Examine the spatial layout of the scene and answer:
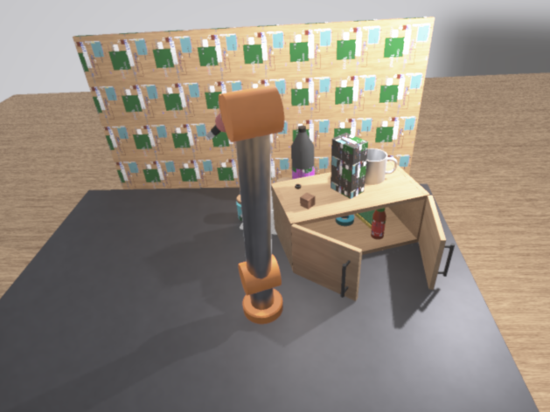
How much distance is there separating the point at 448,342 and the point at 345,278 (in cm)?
30.8

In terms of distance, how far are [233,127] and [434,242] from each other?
74.3 cm

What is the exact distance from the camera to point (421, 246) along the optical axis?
130.8 centimetres

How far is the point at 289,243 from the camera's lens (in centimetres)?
123.4

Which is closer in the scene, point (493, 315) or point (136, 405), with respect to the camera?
point (136, 405)

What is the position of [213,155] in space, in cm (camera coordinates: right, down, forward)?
(-31.0, -25.4, 198.2)

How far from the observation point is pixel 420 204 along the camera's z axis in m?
1.28

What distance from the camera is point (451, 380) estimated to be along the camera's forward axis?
946 mm

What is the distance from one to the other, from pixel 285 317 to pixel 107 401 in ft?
1.62

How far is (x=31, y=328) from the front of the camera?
3.760ft

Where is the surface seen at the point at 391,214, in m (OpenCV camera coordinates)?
(0.434, 0.031, 1.466)

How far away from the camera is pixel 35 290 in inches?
50.13

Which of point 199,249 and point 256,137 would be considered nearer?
point 256,137

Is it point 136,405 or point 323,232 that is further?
point 323,232

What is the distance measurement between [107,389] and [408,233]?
103.2 cm

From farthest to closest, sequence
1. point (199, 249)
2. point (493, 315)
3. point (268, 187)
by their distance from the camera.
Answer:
1. point (493, 315)
2. point (199, 249)
3. point (268, 187)

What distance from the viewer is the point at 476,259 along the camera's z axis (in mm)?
2580

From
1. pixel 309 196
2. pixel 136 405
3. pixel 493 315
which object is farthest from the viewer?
pixel 493 315

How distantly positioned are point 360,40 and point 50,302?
150.5cm

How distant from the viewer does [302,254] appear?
118.8 centimetres

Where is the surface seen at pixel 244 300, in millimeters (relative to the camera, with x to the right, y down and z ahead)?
(-89, 276, 1141)

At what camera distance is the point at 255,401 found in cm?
92.9

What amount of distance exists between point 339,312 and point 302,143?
2.067 feet
